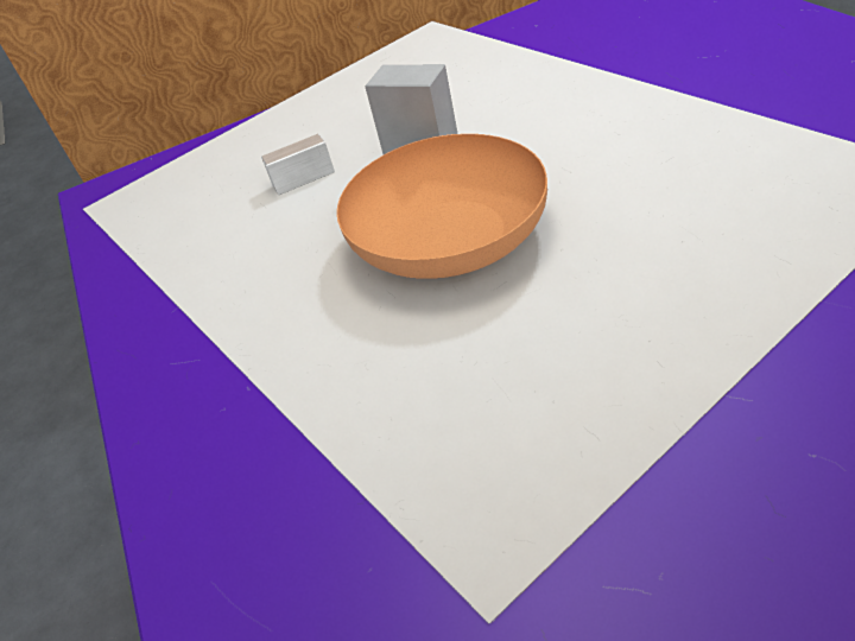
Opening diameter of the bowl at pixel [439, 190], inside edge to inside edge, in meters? About 0.147 m
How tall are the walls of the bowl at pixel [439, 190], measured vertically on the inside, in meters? About 0.038 m
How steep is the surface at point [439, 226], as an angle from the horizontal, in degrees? About 0°
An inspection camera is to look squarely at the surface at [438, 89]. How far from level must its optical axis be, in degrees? About 0°
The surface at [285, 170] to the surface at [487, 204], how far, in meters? About 0.181 m
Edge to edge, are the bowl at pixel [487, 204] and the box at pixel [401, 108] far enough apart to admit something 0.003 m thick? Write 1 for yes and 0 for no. 1
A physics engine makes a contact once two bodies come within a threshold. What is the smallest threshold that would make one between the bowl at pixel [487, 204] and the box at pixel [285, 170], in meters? About 0.079 m
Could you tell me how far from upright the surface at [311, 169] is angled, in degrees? About 0°
